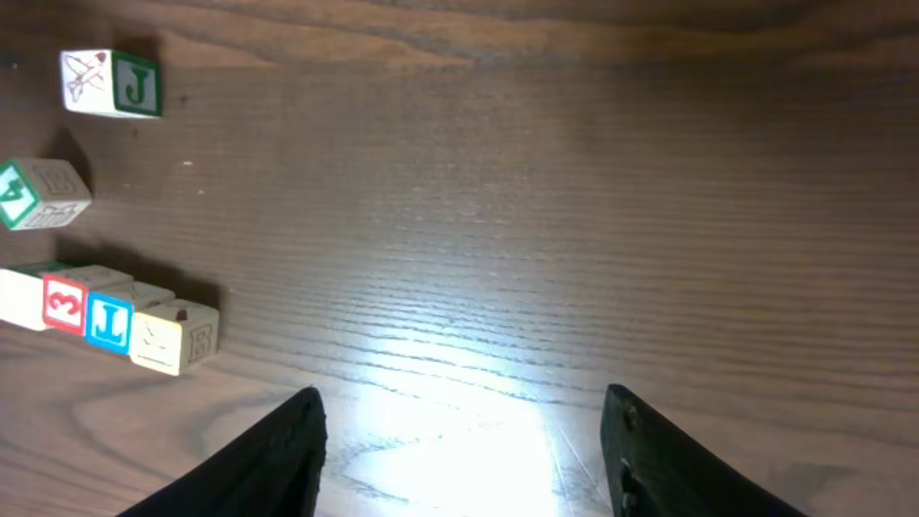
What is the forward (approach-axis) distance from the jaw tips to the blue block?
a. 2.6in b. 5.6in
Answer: b.
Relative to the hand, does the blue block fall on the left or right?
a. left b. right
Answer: a.
